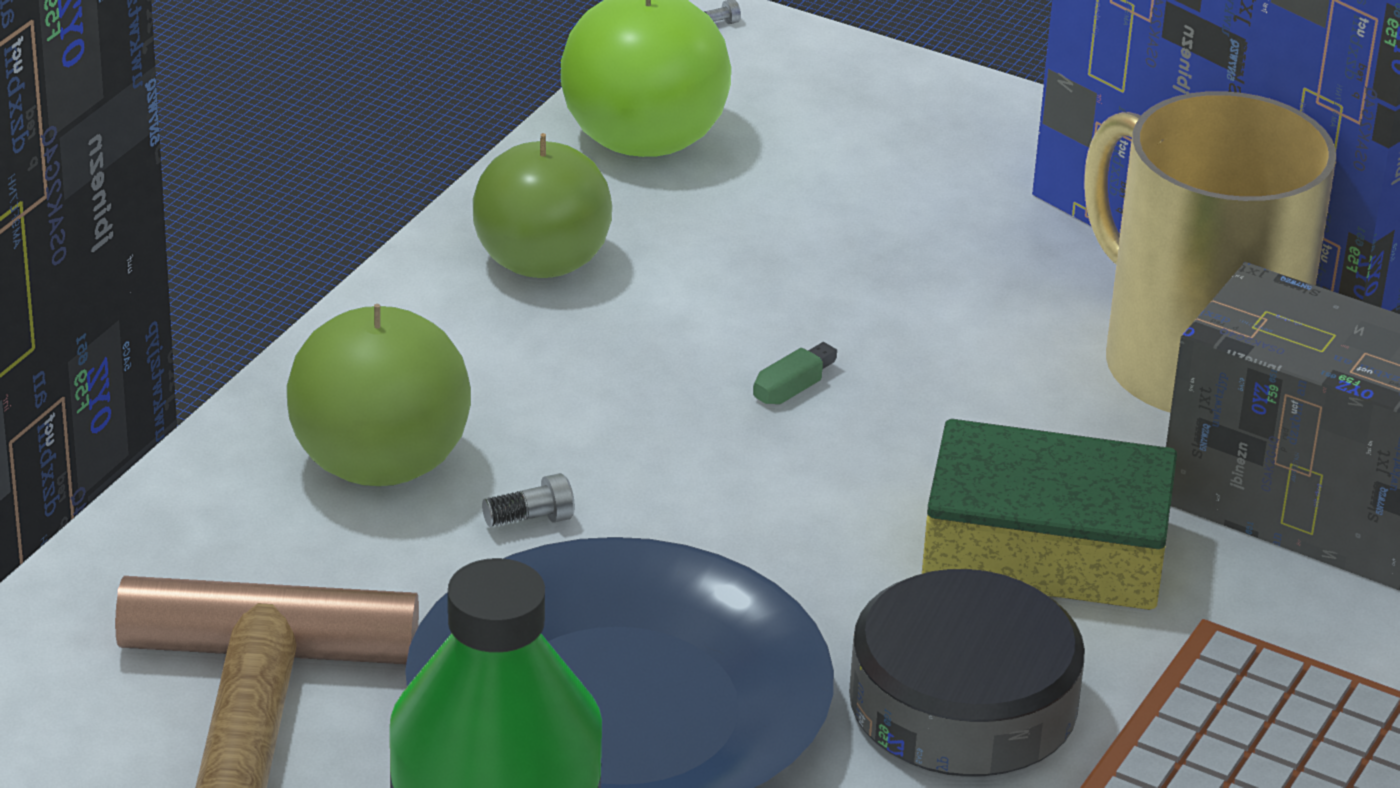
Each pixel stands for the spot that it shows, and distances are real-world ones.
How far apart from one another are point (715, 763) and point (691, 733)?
21 millimetres

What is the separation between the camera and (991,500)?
1.425m

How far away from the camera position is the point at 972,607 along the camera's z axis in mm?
1375

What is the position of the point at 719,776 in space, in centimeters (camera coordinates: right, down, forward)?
(0.7, 13.7, 133.0)

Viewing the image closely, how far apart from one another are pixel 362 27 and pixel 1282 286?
2.143m

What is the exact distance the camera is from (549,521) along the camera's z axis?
4.804ft

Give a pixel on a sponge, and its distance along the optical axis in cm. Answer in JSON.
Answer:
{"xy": [1052, 511], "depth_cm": 142.1}

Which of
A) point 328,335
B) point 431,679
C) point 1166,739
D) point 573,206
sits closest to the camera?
point 431,679

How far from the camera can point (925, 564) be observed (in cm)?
143.8

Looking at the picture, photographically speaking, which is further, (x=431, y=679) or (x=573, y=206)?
(x=573, y=206)

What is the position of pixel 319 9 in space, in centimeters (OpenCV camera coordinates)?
(-36.2, -36.6, 354.2)

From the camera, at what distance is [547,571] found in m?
1.414

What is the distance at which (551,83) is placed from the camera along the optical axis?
3.448m

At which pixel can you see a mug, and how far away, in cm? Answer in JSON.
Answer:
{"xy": [1198, 227], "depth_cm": 148.2}

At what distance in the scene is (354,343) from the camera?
4.738ft

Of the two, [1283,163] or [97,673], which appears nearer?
[97,673]

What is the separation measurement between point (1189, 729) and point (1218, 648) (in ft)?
0.160

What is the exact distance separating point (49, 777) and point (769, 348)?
15.04 inches

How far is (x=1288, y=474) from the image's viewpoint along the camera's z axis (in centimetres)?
144.6
